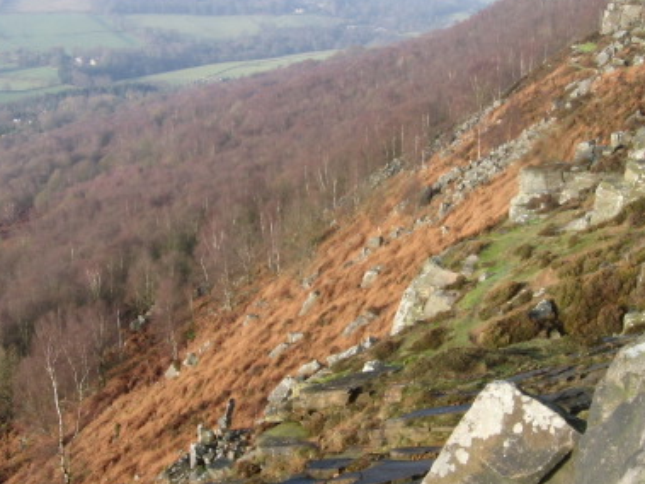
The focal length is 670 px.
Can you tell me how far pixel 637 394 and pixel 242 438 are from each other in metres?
16.8

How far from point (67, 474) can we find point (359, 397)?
74.0ft

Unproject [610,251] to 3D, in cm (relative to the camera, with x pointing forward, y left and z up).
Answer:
(2244, -974, -32)

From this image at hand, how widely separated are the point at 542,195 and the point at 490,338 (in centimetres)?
1642

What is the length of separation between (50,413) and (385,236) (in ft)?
101

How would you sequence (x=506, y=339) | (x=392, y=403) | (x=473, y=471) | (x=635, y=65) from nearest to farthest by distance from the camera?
(x=473, y=471) → (x=392, y=403) → (x=506, y=339) → (x=635, y=65)

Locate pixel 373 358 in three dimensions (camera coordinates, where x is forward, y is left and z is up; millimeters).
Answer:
(23754, -1826, -4148)

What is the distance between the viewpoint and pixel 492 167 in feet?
184

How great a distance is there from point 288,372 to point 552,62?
57.3m

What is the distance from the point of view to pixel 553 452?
29.0 feet

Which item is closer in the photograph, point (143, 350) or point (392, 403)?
point (392, 403)

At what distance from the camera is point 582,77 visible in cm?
6376

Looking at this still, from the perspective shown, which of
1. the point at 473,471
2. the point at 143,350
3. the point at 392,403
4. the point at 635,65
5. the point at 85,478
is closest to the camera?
the point at 473,471

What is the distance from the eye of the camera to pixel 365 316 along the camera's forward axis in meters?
37.4

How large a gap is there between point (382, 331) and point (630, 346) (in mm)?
24285

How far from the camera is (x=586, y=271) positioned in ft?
71.4

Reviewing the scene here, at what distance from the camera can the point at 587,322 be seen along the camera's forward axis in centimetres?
1922

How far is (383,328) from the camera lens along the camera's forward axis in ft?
112

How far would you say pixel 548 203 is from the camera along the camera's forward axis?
34.2 meters

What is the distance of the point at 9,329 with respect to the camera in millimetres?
73351

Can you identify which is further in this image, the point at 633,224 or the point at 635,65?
the point at 635,65

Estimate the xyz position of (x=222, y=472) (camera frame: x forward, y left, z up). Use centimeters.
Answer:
(1956, 292, -672)

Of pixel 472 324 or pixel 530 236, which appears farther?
pixel 530 236
